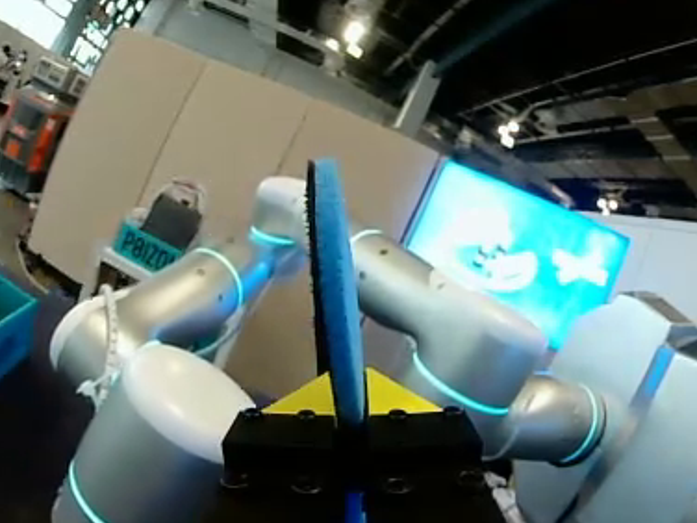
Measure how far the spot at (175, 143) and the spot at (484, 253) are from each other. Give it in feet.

6.2 feet

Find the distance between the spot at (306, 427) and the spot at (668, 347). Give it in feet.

1.5 feet

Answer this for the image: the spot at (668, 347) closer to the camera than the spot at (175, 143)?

yes

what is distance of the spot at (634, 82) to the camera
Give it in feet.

13.8 feet

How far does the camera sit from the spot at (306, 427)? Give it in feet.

0.3 feet

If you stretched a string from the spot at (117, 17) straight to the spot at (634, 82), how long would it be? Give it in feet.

31.4 feet

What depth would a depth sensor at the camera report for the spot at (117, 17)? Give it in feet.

19.3 feet

